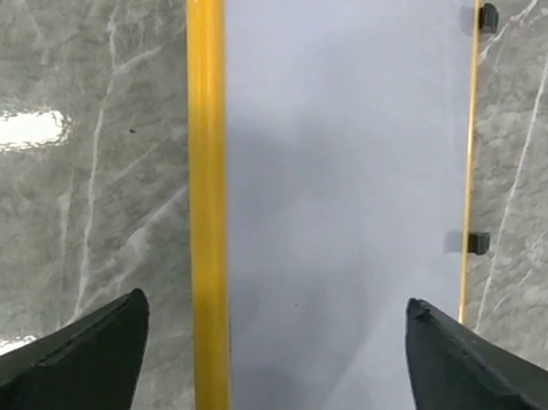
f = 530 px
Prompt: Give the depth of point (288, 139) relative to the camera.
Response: 5.2 in, roughly.

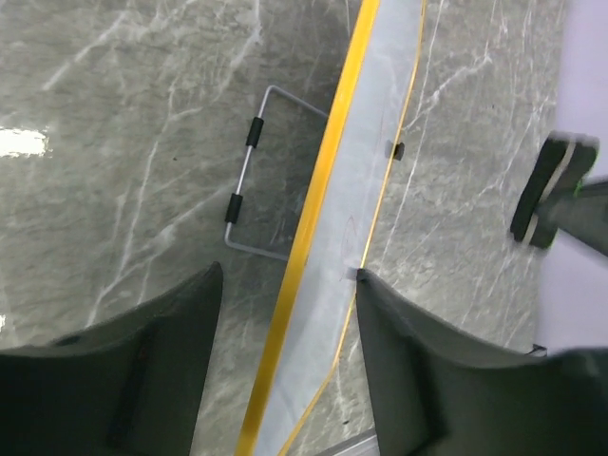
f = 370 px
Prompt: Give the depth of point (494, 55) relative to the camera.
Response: 21.9 in, roughly.

